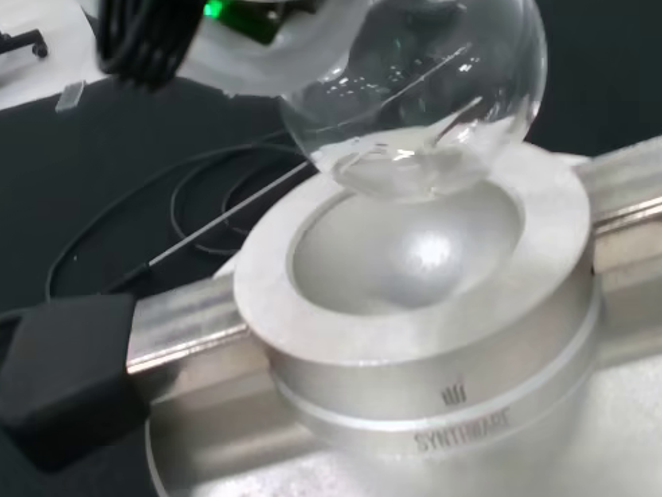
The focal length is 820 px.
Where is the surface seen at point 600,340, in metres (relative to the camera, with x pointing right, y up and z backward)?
(0.057, -0.019, -0.177)

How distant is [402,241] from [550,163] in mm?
37

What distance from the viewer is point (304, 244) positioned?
196 millimetres

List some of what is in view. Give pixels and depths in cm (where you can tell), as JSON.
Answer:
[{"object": "flask", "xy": [415, 70]}, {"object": "thin rod", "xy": [228, 213], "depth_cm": 47.0}]

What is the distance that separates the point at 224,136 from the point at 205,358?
0.387 metres

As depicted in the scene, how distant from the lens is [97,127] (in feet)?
2.043

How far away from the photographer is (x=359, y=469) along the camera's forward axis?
0.554ft

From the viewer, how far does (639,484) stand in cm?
14.9

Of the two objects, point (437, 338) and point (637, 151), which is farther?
point (637, 151)

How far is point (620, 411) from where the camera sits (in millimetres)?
163

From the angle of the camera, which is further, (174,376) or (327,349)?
(174,376)

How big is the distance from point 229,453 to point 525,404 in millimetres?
65

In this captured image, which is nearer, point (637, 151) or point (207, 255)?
point (637, 151)

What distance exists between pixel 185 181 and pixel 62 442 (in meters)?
0.347

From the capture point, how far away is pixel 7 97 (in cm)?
327.1

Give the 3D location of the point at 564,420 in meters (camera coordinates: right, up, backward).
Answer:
(0.046, -0.034, -0.164)

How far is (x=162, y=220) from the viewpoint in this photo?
48.8 centimetres

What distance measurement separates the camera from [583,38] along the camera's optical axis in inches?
21.46
